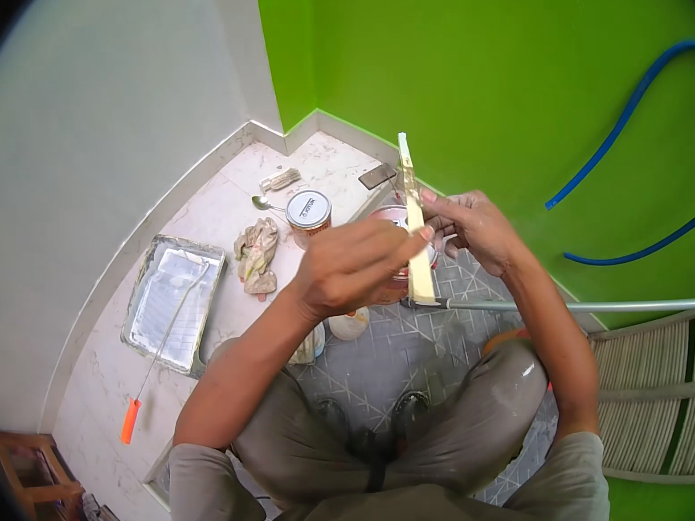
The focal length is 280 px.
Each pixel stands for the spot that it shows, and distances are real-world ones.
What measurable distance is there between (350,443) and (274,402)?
335 millimetres

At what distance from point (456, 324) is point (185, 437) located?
728 mm

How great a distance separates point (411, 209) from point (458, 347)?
596 mm

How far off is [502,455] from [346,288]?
38.7 centimetres

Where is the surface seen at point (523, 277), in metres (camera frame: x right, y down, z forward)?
(0.199, 0.019, 0.264)

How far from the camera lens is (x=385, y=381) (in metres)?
0.69

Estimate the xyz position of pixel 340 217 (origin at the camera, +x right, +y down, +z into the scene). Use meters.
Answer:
(-0.021, -0.125, 0.787)

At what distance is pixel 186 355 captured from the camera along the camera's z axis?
58.4 centimetres

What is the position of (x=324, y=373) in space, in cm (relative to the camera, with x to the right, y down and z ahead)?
(-6.3, 29.9, 68.2)

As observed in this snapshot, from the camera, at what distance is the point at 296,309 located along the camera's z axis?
0.27m

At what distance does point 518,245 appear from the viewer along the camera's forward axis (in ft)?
0.84

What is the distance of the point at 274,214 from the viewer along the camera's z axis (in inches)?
31.02

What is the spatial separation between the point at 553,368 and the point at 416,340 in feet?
1.59

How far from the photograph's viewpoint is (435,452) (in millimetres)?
347

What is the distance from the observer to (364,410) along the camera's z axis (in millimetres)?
654

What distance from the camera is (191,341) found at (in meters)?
0.60

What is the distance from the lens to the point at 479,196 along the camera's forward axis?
0.29m

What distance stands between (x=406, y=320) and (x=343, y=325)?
24.6 centimetres
